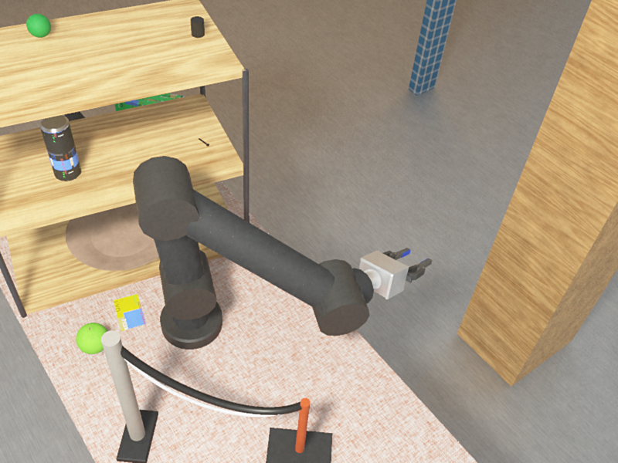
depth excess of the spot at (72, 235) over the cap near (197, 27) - 0.9 feet.
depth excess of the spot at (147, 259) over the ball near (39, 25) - 1.0 feet.
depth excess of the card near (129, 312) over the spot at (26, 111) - 1.1 feet.
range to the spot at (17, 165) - 4.5 feet.
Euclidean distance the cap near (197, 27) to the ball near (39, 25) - 0.9 feet.
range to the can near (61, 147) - 4.2 feet.
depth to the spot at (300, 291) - 4.0 feet.
